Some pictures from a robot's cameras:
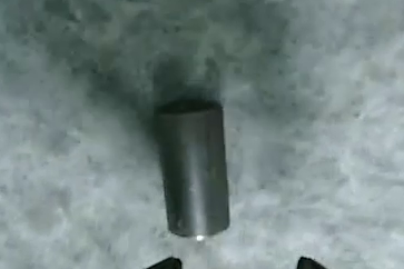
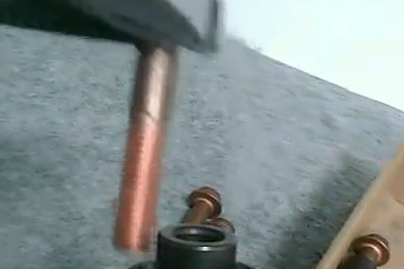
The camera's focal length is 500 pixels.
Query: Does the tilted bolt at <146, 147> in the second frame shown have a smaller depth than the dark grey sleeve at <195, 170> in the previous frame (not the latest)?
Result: Yes.
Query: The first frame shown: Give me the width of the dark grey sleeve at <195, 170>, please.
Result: 1.8 cm.
